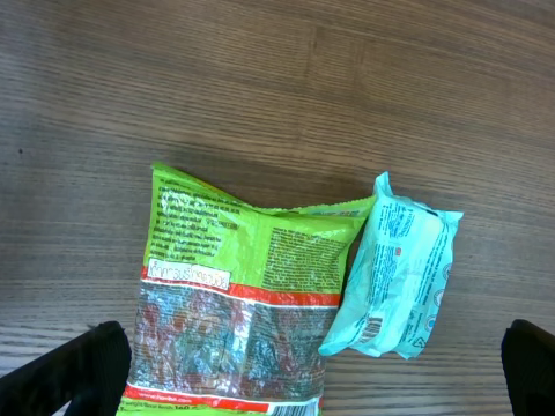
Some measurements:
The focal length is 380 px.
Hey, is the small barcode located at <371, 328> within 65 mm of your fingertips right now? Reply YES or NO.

NO

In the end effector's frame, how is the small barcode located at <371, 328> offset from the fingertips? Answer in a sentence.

Using the gripper's own axes, the move from the fingertips to the small barcode located at <371, 328> is 3.5 cm right, 10.6 cm down and 11.5 cm forward.

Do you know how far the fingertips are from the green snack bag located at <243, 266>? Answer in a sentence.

Right now, the green snack bag located at <243, 266> is 14.1 cm from the gripper tips.

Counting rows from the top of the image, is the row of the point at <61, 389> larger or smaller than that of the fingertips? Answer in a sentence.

The row number is larger for the point at <61, 389>.

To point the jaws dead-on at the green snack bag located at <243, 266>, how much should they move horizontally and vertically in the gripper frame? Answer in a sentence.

The sideways and vertical offset from the gripper's axis to the green snack bag located at <243, 266> is 4.5 cm left and 6.0 cm down.

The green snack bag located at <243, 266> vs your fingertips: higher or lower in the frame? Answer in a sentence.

The green snack bag located at <243, 266> is higher in the frame.

